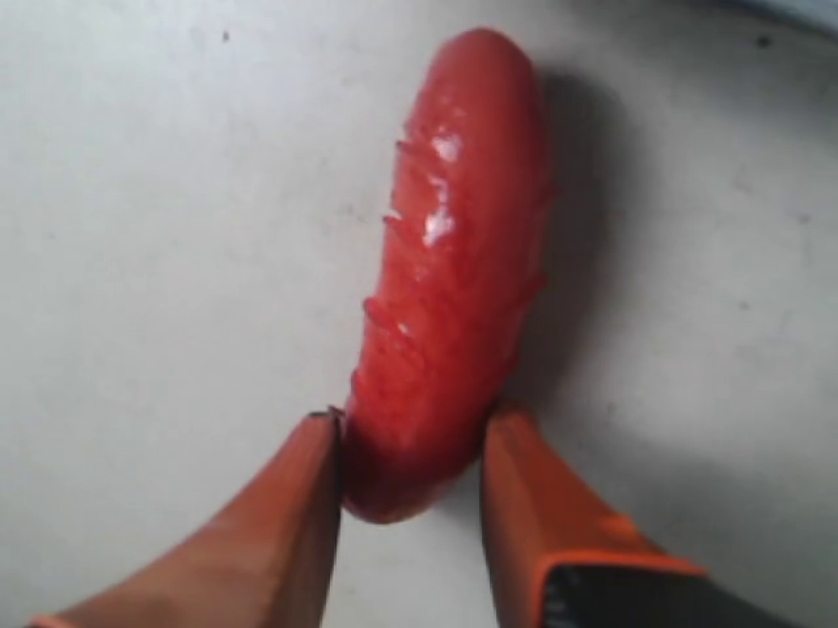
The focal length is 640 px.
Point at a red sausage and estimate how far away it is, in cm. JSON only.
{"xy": [461, 268], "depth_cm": 9.7}
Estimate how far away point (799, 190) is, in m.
0.115
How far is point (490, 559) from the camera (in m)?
0.072
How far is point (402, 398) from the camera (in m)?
0.104
